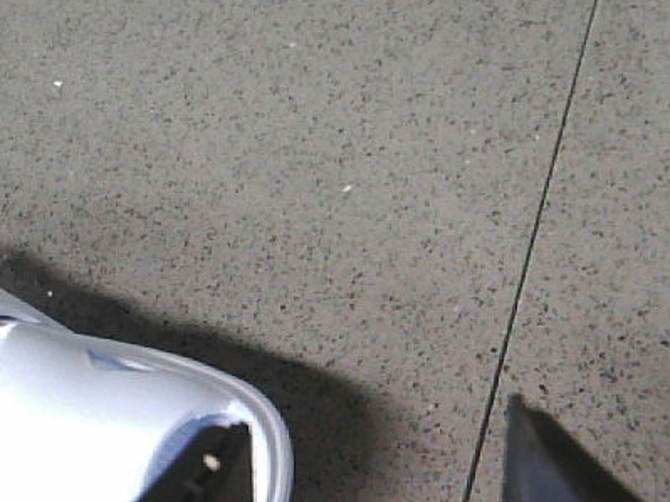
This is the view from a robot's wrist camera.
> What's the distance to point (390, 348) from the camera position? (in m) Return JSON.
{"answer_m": 0.36}
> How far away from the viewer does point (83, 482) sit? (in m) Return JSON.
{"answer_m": 0.29}
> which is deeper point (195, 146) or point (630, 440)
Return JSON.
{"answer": "point (195, 146)"}
